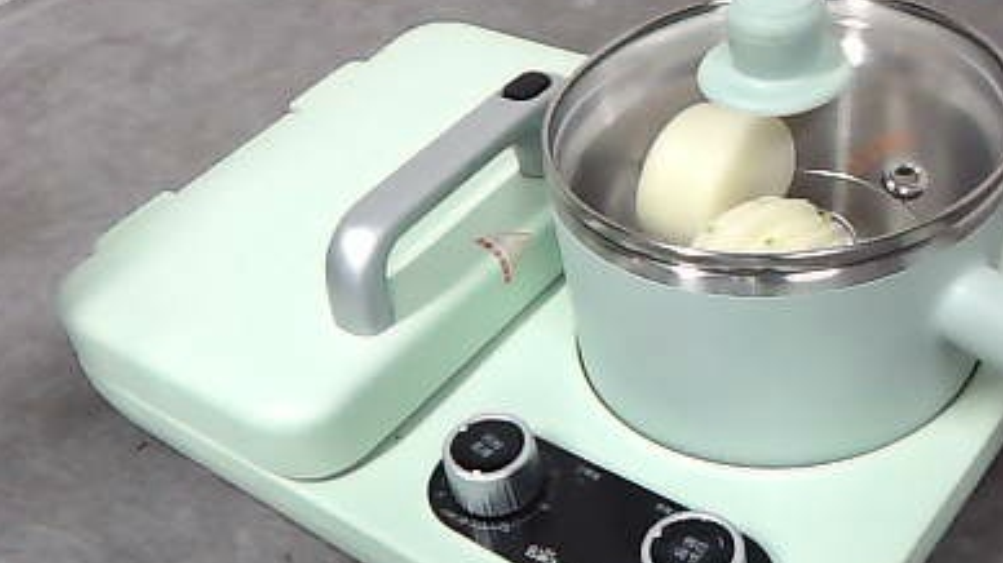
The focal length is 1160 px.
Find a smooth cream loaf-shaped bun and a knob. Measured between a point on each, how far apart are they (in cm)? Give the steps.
Smooth cream loaf-shaped bun: at (714, 161), depth ≈ 41.0 cm
Knob: at (691, 551), depth ≈ 36.3 cm
Difference across the image ≈ 13.4 cm
Depth difference = 41.0 − 36.3 = 4.7 cm
Straight-line distance = √(difference across the image² + depth difference²) = √(13.4² + 4.7²) = 14.2 cm
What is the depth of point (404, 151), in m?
0.509
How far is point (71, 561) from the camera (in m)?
0.499
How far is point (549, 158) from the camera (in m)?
0.390
